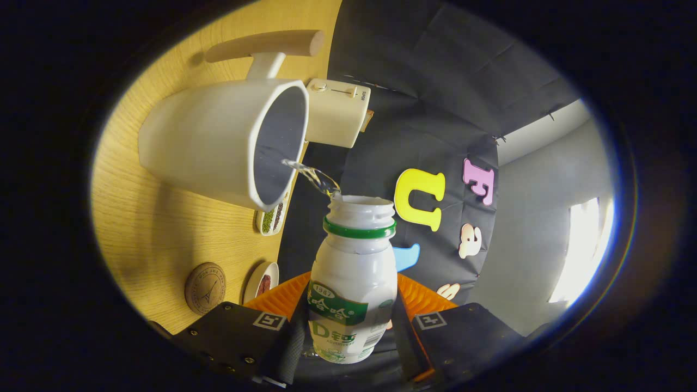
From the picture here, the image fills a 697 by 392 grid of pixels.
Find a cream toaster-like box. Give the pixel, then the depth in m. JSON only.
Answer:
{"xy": [338, 111], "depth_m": 0.353}

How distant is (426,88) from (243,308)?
118.3 cm

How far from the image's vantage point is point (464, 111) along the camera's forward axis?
2.800 feet

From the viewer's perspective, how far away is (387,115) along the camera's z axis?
82.0 centimetres

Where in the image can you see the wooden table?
[142, 218]

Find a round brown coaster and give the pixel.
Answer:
(204,288)

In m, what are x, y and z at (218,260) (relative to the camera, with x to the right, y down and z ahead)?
(-0.174, 0.085, 0.171)

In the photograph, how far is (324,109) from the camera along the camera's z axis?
349mm

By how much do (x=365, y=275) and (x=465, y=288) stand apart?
4.031 feet

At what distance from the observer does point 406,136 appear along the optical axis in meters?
0.832

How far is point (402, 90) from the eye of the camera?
0.814 meters

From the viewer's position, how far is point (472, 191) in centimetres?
90.8

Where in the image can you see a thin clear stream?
(313, 177)

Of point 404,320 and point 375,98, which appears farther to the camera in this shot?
point 375,98

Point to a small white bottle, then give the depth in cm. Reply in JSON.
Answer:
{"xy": [353, 272], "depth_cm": 8.5}

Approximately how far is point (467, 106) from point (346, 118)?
1.001 metres

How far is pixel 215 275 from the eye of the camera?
15.5cm

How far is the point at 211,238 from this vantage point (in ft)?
0.510

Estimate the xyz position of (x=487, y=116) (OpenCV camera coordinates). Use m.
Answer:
(0.942, -0.692, 0.820)

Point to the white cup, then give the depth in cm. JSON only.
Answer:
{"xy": [218, 146], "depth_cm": 4.7}

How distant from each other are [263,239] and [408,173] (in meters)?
0.702

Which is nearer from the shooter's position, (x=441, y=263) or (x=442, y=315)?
(x=442, y=315)

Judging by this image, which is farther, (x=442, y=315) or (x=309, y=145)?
(x=309, y=145)
